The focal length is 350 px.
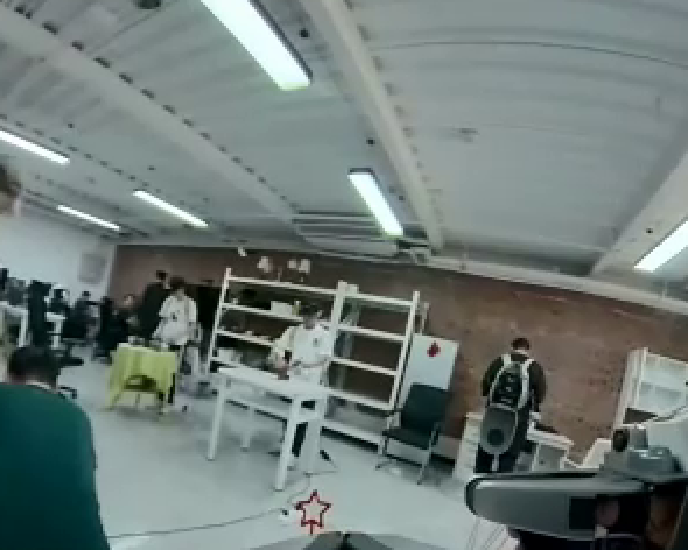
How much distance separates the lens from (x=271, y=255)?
17.096 feet

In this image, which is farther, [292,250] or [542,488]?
[292,250]

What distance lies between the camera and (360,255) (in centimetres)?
495.6

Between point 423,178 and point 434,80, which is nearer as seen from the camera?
point 434,80

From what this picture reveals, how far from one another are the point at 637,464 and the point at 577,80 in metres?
2.33

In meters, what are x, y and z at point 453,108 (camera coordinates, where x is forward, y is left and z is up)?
(2.363, -0.739, 1.166)

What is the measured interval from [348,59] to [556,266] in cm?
357.5

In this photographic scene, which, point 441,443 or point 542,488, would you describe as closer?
point 542,488

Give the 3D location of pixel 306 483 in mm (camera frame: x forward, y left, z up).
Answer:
(2508, 308, -1683)

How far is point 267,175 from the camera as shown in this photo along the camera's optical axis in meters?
4.11

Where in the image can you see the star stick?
(313, 511)

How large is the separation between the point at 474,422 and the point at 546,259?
224.8cm

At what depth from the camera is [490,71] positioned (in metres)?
1.96

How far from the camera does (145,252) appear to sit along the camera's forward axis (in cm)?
563.2

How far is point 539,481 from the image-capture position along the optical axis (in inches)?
7.18

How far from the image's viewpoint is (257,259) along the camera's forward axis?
205.65 inches

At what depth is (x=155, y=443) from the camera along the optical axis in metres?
2.56

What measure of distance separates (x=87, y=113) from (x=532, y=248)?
5.10 meters
